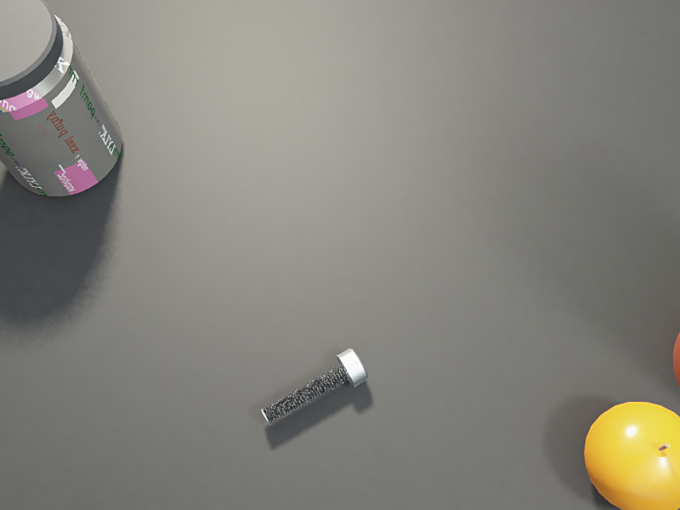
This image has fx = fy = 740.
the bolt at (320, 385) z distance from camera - 46 cm
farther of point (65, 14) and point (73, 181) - point (65, 14)
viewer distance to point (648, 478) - 39 cm
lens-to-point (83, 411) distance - 48 cm
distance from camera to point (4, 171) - 55 cm
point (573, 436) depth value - 46 cm
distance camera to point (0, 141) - 47 cm
